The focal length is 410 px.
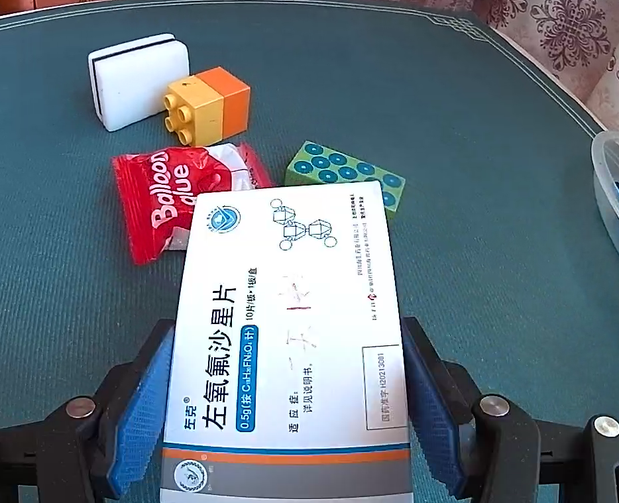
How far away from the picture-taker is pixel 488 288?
0.197m

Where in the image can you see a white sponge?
(134, 78)

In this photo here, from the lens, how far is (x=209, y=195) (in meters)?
0.135

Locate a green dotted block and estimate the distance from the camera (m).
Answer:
(344, 169), 0.212 m

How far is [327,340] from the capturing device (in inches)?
4.16

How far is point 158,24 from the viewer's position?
1.087 feet

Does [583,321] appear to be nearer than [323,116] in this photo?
Yes

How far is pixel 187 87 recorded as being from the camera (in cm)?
21.1

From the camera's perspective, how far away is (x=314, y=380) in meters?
0.100

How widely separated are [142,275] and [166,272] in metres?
0.011

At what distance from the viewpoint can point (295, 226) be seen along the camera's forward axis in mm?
125

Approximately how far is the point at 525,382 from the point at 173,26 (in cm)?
39.7

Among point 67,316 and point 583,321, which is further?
point 583,321

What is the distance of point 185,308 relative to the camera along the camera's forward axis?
0.372ft

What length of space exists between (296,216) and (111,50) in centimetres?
17.4

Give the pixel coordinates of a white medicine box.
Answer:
[287, 336]

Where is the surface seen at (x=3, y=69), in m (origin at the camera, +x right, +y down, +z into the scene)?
(-0.268, -0.154, 0.256)

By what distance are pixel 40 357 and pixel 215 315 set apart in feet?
0.294

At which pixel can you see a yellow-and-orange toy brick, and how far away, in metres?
[208,107], 0.207 metres

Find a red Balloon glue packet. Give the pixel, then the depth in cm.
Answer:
(169, 197), 16.7 cm

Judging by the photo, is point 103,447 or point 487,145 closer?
point 103,447

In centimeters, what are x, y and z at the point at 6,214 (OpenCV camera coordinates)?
(-16.1, -1.7, 17.4)
